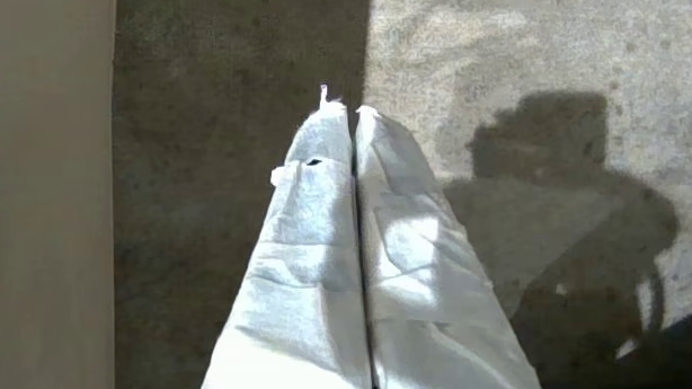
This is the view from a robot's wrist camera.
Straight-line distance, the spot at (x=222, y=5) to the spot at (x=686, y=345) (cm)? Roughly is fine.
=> 40cm
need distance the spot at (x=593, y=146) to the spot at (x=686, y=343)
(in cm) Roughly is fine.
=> 16cm
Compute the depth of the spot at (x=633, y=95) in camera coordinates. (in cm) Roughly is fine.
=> 50cm
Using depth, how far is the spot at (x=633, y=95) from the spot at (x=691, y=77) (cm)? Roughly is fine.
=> 4cm
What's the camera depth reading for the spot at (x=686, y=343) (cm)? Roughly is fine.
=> 55cm
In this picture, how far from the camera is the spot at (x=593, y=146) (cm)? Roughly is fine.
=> 51cm
